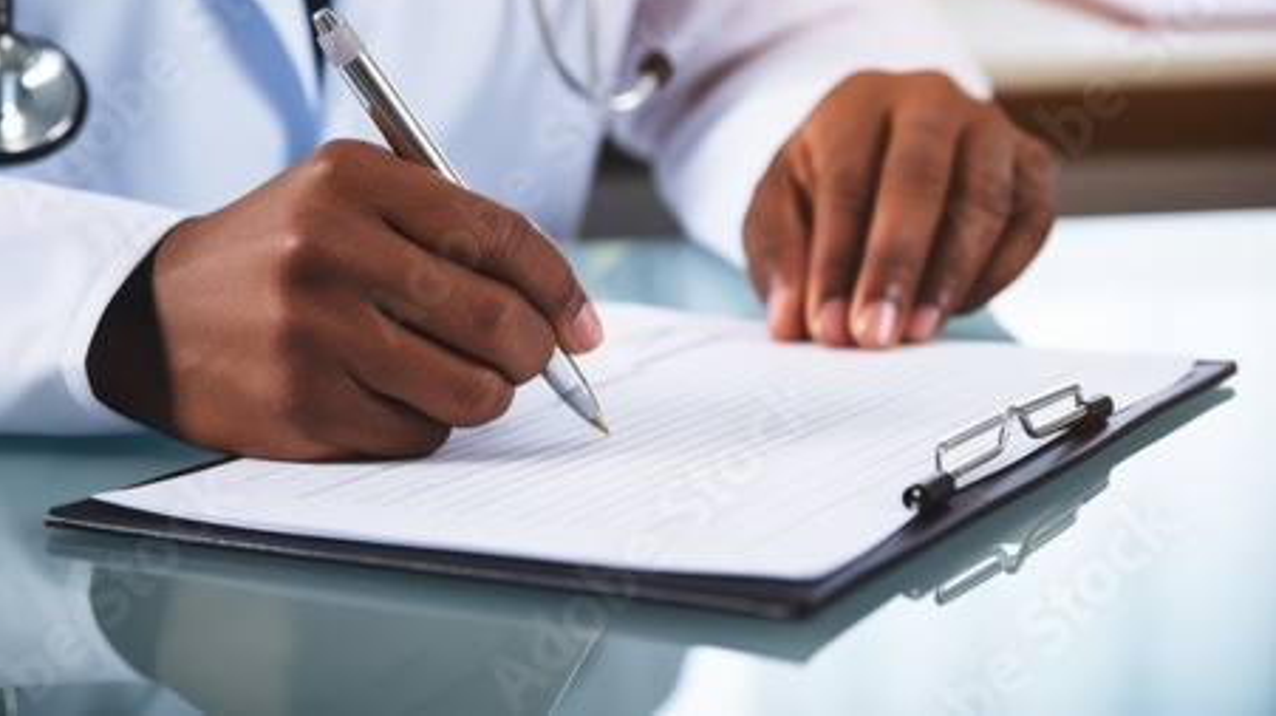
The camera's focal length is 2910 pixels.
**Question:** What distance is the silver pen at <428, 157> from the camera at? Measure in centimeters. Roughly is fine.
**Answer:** 78 centimeters

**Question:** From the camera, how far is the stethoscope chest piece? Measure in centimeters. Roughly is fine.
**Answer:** 93 centimeters

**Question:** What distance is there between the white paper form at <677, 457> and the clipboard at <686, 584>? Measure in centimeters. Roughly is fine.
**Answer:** 10 centimeters

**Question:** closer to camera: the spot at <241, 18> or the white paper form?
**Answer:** the white paper form

